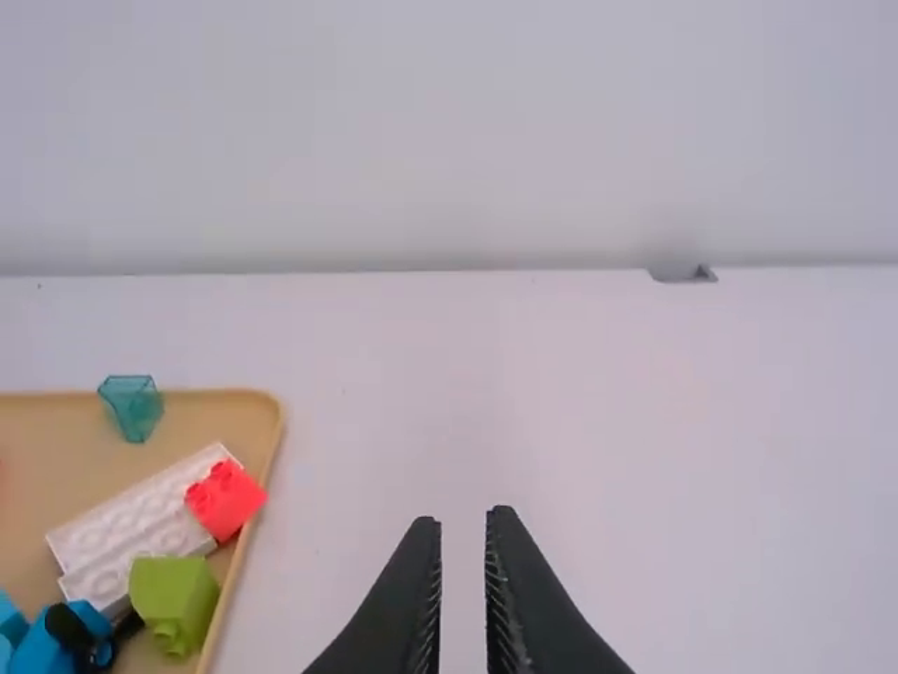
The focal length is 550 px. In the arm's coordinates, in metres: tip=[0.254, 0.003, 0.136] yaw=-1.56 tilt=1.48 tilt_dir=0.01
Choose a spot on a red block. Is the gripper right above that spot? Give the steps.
Red block: at (225, 499)
Going straight down, the gripper lands: below the image
Error right in the image ≈ -0.126 m
Error up in the image ≈ 0.140 m
Image right, in the arm's axes = (cos(yaw), sin(yaw)) = (cos(-1.56), sin(-1.56)) = (0.011, -1.000)
Image up, in the arm's axes = (-sin(yaw), cos(yaw)) = (1.000, 0.011)
Move = error right × image right + error up × image up = -0.126 × (0.011, -1.000) + 0.140 × (1.000, 0.011) = (0.139, 0.128) m
Target = tip + move = (0.254, 0.003) + (0.139, 0.128) = (0.393, 0.131) m
Length of the move = √(0.139² + 0.128²) = 0.189 m
Lined up (within 0.02 m)? 0.189 ≥ 0.02, so no
